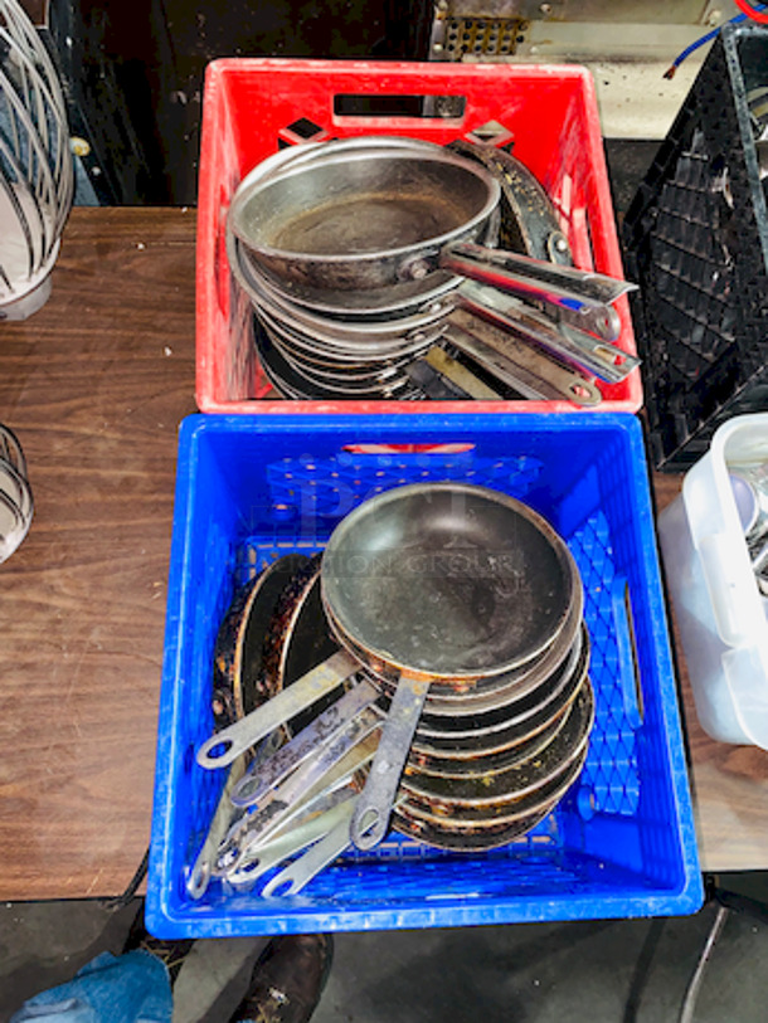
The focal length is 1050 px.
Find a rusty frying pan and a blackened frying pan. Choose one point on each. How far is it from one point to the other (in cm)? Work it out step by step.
Rusty frying pan: at (399, 234), depth ≈ 82.8 cm
Blackened frying pan: at (424, 612), depth ≈ 76.2 cm
Difference across the image ≈ 29.2 cm
Depth difference = 82.8 - 76.2 = 6.6 cm
Total distance = √(difference across the image² + depth difference²) = √(29.2² + 6.6²) = 29.9 cm
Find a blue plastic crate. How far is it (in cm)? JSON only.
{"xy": [622, 618], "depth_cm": 79.5}
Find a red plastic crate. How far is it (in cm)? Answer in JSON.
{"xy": [314, 107], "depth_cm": 85.9}
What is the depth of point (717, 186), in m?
0.77
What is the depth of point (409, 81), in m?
0.84
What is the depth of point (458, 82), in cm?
84.0
